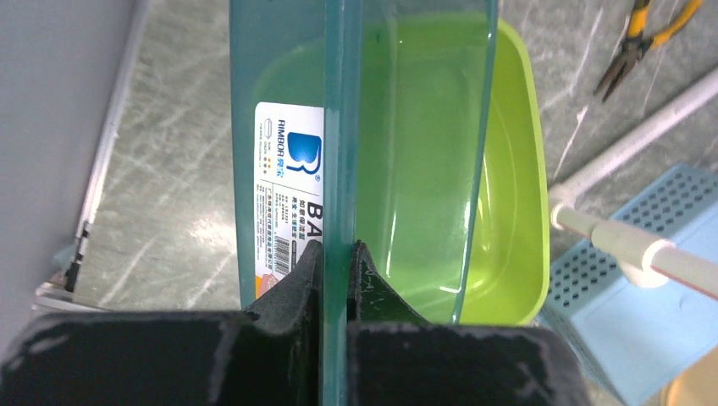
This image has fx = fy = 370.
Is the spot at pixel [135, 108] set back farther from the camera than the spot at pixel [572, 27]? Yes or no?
no
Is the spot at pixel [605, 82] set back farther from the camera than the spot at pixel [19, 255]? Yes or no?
yes
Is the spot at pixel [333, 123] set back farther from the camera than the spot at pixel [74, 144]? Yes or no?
no
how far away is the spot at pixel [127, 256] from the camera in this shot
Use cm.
41.0 centimeters
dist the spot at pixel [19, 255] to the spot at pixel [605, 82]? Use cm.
67.0 centimeters
